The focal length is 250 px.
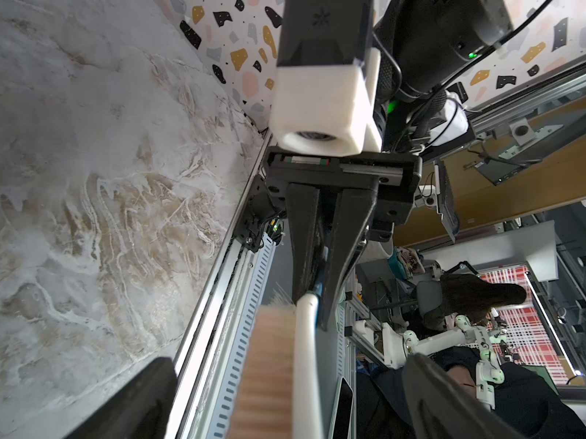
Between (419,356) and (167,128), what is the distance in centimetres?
51.1

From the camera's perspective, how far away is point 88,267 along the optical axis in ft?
0.989

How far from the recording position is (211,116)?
0.572 m

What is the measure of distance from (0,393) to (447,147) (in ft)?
2.056

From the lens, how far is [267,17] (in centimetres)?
59.9

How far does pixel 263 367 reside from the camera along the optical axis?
0.339 feet

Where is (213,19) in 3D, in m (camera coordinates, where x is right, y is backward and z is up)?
(-0.193, -0.611, 0.452)

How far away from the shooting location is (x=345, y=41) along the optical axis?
0.077 meters

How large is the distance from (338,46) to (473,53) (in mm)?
117

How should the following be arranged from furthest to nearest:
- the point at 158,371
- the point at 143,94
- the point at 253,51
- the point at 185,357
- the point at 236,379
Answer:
the point at 253,51 → the point at 143,94 → the point at 236,379 → the point at 185,357 → the point at 158,371

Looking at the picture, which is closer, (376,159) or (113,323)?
(376,159)

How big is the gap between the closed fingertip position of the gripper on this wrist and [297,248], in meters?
0.068

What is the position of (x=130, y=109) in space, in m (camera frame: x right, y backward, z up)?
(-0.273, -0.415, 0.171)

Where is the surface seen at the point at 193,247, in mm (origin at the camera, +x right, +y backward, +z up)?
(-176, -429, -47)

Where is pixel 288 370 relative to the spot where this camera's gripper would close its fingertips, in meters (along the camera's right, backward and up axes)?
(-0.001, -0.009, -0.006)

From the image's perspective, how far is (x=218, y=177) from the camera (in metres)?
0.528

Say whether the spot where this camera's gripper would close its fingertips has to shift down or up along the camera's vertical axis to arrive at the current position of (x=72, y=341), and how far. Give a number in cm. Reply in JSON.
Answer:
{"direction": "down", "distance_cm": 7.5}

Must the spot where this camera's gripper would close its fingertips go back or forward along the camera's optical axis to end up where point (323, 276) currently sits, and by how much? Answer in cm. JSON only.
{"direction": "forward", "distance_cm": 5.5}

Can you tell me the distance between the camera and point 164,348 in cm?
34.1

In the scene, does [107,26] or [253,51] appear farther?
[253,51]

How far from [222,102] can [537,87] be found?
732 millimetres

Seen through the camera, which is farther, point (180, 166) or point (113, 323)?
point (180, 166)

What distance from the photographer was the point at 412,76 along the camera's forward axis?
0.165m

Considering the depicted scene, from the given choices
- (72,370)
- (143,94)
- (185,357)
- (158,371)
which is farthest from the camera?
(143,94)

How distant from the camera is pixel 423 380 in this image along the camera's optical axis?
7.9 centimetres

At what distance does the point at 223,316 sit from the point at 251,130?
0.464 m

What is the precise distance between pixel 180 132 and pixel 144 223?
0.658ft
